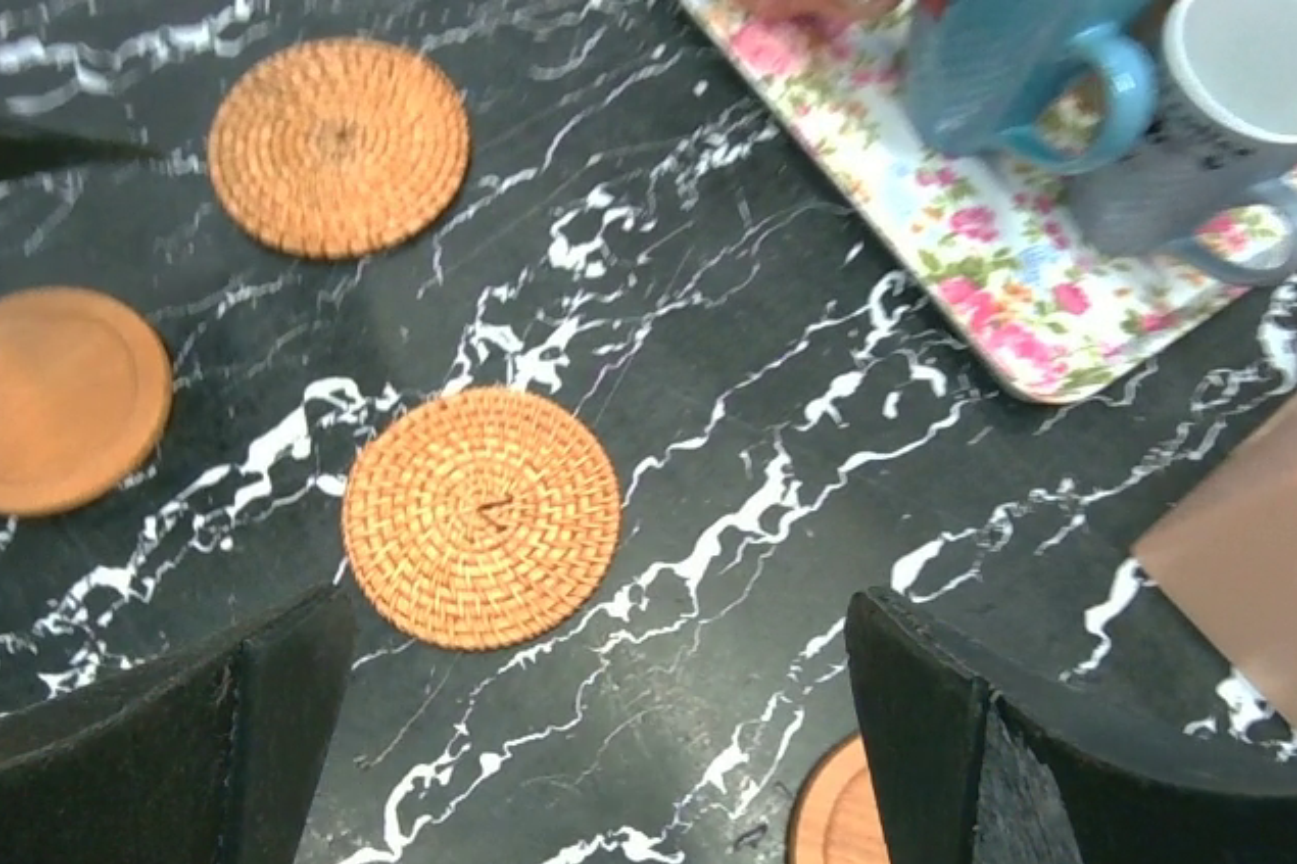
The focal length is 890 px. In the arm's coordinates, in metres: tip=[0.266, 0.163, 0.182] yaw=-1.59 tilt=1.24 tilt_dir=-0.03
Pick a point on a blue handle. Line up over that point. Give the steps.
Blue handle: pixel (1106, 50)
Spot straight below the gripper: (599, 722)
Error right in the image ≈ 0.165 m
Error up in the image ≈ 0.203 m
Image right, in the arm's axes = (cos(yaw), sin(yaw)) = (cos(-1.59), sin(-1.59)) = (-0.019, -1.000)
Image up, in the arm's axes = (-sin(yaw), cos(yaw)) = (1.000, -0.019)
Move = error right × image right + error up × image up = 0.165 × (-0.019, -1.000) + 0.203 × (1.000, -0.019) = (0.200, -0.169) m
Goal = tip + move = (0.266, 0.163) + (0.200, -0.169) = (0.466, -0.006) m
Length of the move = √(0.200² + (-0.169)²) = 0.262 m
Lined up before moving (within 0.02 m)? 0.262 ≥ 0.02, so no
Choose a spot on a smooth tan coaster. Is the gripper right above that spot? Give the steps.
Smooth tan coaster: pixel (41, 397)
Spot straight below the gripper: (599, 722)
Error right in the image ≈ -0.207 m
Error up in the image ≈ 0.115 m
Image right, in the arm's axes = (cos(yaw), sin(yaw)) = (cos(-1.59), sin(-1.59)) = (-0.019, -1.000)
Image up, in the arm's axes = (-sin(yaw), cos(yaw)) = (1.000, -0.019)
Move = error right × image right + error up × image up = -0.207 × (-0.019, -1.000) + 0.115 × (1.000, -0.019) = (0.119, 0.205) m
Goal = tip + move = (0.266, 0.163) + (0.119, 0.205) = (0.385, 0.368) m
Length of the move = √(0.119² + 0.205²) = 0.237 m
Lined up (within 0.02 m)? 0.237 ≥ 0.02, so no
